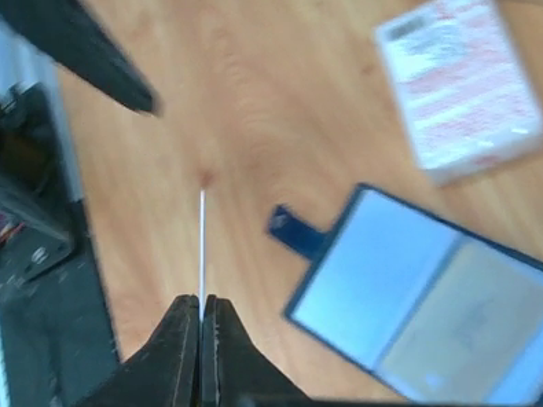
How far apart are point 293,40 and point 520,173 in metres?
0.195

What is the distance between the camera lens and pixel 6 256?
519 mm

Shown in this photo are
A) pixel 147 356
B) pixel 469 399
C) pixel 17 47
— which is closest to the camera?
pixel 147 356

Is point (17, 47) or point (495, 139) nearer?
point (495, 139)

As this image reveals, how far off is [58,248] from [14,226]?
6.5 cm

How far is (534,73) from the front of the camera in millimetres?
377

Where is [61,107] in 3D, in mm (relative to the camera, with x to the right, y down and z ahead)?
(-205, -93, 561)

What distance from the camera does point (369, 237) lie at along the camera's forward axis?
1.238 ft

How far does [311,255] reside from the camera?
394mm

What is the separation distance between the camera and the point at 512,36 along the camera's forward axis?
39.1 cm

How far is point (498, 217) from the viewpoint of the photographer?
1.176 feet

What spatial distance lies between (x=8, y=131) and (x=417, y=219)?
33.8 centimetres

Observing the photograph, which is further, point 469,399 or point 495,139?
point 495,139

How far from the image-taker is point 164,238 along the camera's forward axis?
457 millimetres

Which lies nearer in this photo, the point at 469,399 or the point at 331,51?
the point at 469,399

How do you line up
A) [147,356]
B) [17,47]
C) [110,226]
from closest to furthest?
[147,356]
[110,226]
[17,47]

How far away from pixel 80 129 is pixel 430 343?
0.365 m

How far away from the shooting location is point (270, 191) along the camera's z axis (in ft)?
1.413

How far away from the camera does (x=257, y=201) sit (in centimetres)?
43.2

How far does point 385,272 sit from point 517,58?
142 millimetres

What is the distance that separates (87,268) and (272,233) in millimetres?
170

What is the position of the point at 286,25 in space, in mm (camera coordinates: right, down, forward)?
(10, -138, 472)

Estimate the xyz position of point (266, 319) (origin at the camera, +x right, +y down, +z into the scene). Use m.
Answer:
(-0.005, 0.079, 0.400)
